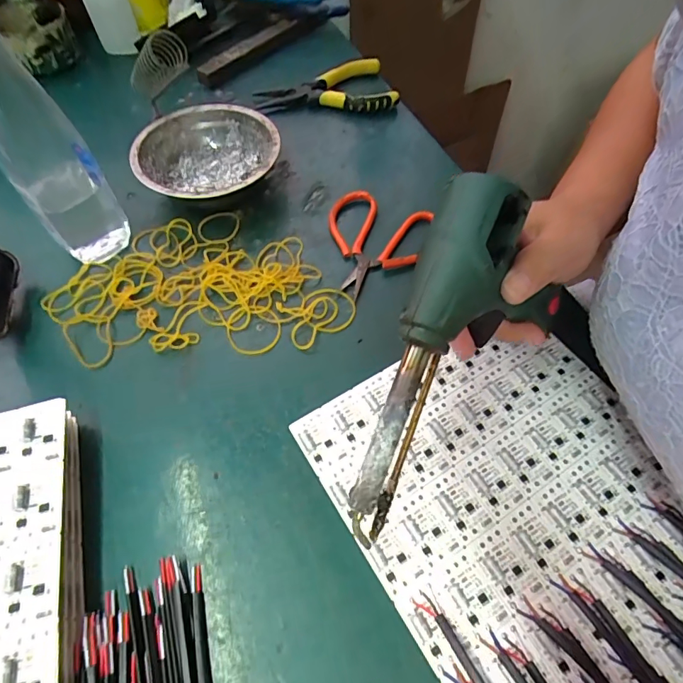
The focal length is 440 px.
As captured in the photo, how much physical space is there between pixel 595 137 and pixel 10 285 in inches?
17.90

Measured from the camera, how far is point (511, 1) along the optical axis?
0.753 meters

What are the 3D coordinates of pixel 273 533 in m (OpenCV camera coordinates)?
(-0.040, 0.114, 0.261)

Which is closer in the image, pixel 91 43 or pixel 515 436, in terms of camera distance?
pixel 515 436

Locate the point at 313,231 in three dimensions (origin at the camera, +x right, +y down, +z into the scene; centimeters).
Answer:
(-2.5, -9.7, 38.9)

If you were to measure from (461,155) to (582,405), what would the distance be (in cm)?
76.1

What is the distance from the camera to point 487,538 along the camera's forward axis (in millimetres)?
257

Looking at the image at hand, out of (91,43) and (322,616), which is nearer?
(322,616)

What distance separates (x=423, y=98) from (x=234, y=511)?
2.622 feet

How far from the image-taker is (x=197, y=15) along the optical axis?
1.482 ft

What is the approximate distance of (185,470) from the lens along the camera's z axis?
11.05 inches

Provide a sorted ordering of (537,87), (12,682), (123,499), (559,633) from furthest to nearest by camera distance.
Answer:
(537,87) → (123,499) → (559,633) → (12,682)

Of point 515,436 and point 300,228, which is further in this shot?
point 300,228

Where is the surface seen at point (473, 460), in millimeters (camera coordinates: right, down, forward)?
(85, 76, 281)

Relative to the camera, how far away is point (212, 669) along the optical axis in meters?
0.226

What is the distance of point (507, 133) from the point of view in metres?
0.972

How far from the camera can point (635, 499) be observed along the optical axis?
0.267 metres

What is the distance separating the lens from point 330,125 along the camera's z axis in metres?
0.445

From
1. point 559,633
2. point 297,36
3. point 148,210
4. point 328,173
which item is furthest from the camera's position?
point 297,36

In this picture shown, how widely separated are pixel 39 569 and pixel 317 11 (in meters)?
0.560

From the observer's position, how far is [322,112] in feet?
1.495

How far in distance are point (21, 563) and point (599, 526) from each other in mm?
317

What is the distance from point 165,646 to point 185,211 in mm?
318
